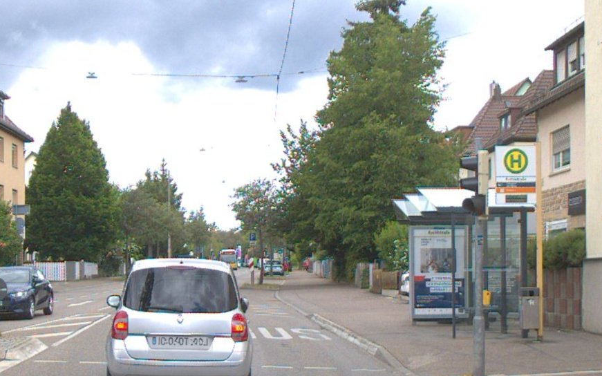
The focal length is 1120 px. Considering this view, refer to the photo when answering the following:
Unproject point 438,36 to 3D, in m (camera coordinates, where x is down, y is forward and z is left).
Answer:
(-7.22, 57.25, -6.83)

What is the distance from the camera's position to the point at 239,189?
60649mm

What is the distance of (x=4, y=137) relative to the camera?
67.6 meters

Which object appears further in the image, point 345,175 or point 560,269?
point 345,175

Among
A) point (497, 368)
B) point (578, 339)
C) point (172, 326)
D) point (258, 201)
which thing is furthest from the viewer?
point (258, 201)

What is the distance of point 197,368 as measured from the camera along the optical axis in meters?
11.6

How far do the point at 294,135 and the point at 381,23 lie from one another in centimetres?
816

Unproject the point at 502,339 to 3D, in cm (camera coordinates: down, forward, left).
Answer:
(265, 2076, -369)

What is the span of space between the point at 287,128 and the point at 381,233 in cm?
964

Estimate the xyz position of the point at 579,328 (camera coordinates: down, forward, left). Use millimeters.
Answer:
(2753, 23207, -5676)

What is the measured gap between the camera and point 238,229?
60.4 meters

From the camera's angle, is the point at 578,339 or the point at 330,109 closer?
the point at 578,339

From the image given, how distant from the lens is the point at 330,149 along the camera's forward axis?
199ft

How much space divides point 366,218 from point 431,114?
19.8 ft

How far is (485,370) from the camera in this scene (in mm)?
15492

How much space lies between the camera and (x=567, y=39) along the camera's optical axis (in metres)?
39.8

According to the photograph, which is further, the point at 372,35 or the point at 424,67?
the point at 372,35

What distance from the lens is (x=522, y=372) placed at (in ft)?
52.2

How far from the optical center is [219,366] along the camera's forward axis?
38.4ft

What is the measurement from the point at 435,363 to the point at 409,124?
46028 mm

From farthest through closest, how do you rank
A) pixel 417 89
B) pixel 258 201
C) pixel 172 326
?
pixel 258 201 → pixel 417 89 → pixel 172 326

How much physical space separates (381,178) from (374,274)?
20.8 feet

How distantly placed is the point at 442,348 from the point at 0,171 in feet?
170
